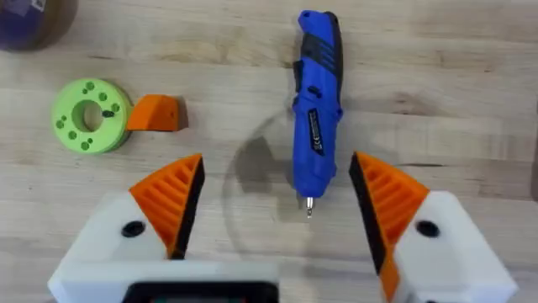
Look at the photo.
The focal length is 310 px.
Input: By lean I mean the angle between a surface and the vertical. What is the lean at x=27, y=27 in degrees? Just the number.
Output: 6
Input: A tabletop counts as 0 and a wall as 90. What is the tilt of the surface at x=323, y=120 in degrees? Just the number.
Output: 17
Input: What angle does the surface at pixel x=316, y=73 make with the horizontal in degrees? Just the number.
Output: 10
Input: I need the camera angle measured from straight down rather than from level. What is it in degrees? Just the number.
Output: 4
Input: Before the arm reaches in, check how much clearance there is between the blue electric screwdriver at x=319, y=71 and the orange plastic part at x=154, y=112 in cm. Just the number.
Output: 13.1
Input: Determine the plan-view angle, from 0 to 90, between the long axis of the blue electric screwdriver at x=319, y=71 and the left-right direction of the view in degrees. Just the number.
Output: 90
